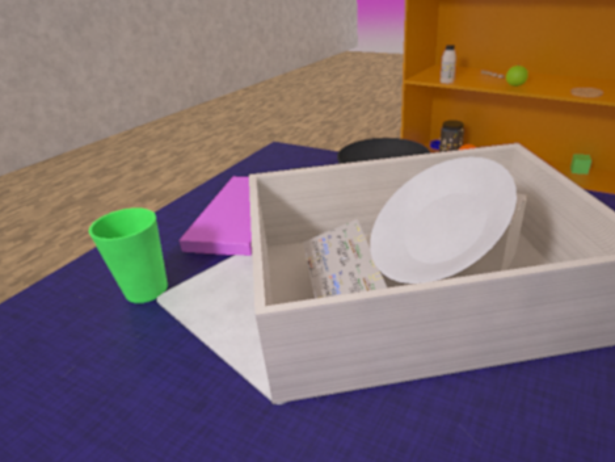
Prompt: How far does the camera sit from the box at [223, 223] (inches)?
Response: 29.5 inches

Prompt: How far into the scene is the plate at [443, 219], counting from the camera (inches)?
Response: 21.5 inches

Prompt: Does the camera see point [289, 159] from a shorter distance than the cup at [131, 252]?
Response: no

Prompt: From where this photo was taken, how far away is point [430, 156] (inches)?
Response: 26.3 inches

